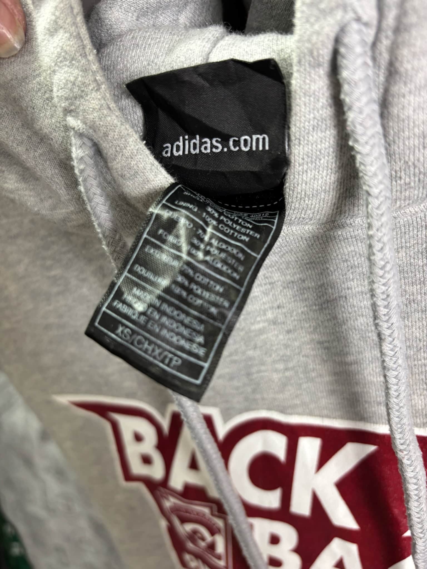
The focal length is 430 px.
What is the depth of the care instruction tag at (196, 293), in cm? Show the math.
Endpoints: (280, 202), (183, 396)
True size ≈ 6.3 cm
Apparent size = sqrt((280 - 183)^2 + (396 - 202)^2) = 217 px
Distance from the camera = focal length * true size / apparent size = 430 * 6.3 / 217 = 12.5 cm
